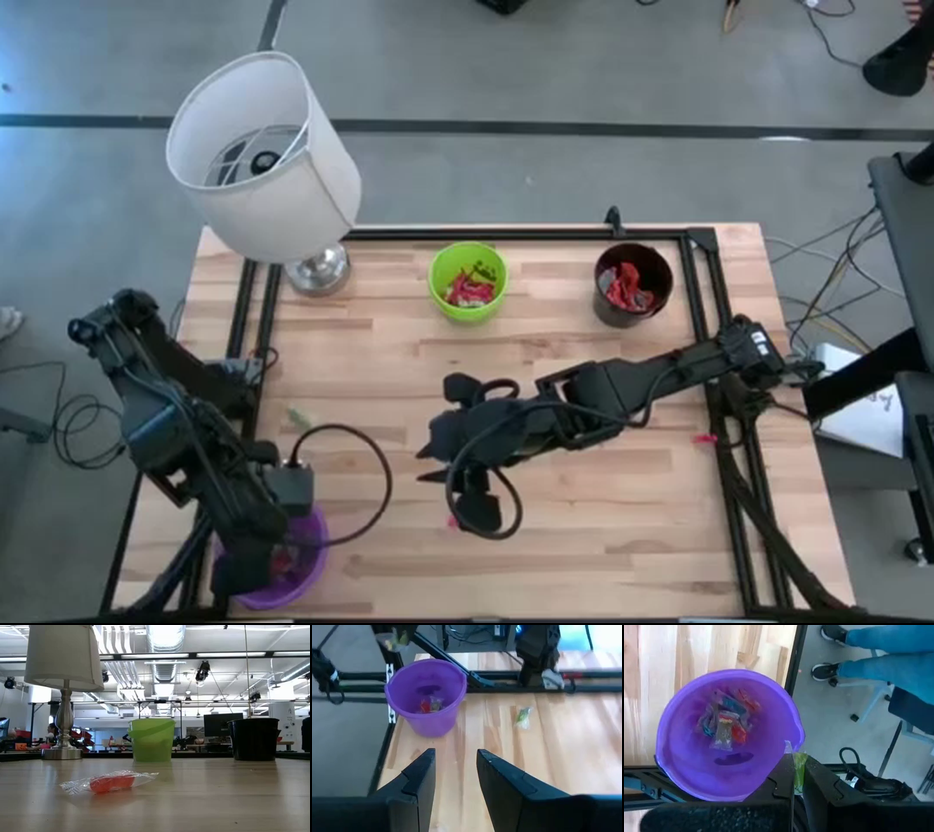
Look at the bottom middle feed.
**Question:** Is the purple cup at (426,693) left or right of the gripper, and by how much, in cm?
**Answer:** Left: 5.5 cm.

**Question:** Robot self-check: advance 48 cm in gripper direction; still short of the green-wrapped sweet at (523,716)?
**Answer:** Nope.

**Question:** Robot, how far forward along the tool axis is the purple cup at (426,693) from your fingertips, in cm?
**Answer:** 39.4 cm.

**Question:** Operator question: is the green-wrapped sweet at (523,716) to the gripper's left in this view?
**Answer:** Nope.

